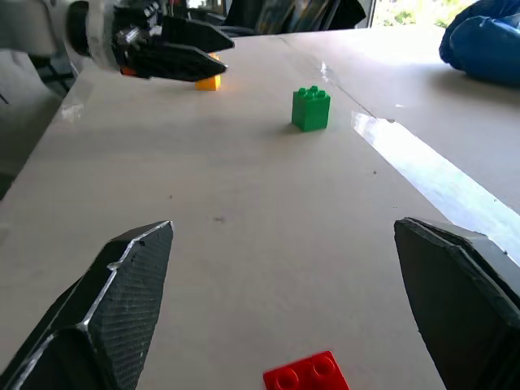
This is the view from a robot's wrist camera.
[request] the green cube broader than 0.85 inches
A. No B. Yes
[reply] B
